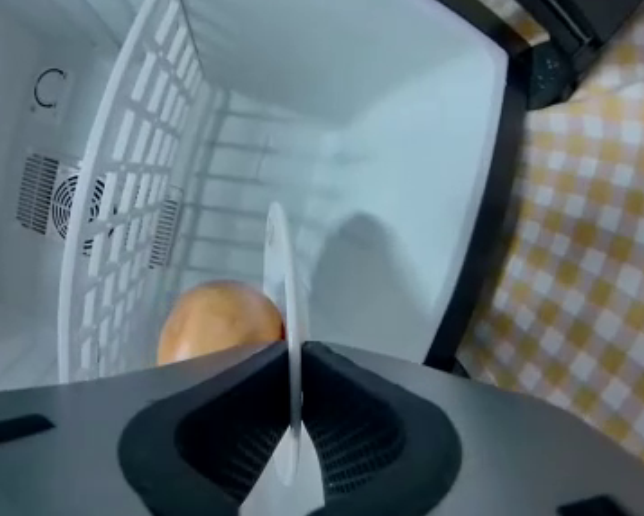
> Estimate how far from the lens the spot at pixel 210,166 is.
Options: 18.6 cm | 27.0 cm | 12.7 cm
27.0 cm
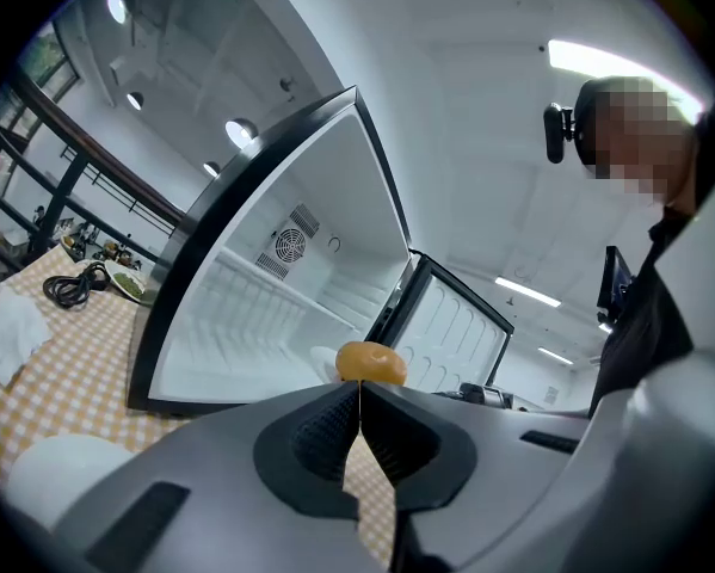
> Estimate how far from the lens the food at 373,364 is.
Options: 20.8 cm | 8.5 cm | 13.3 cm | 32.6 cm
20.8 cm
